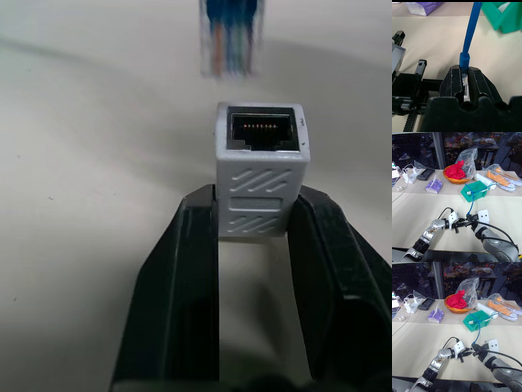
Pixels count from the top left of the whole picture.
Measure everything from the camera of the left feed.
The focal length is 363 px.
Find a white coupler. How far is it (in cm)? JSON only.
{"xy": [259, 165], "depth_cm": 8.0}
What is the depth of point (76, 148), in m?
0.132
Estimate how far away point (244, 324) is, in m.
0.088
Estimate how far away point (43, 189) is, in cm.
11.8
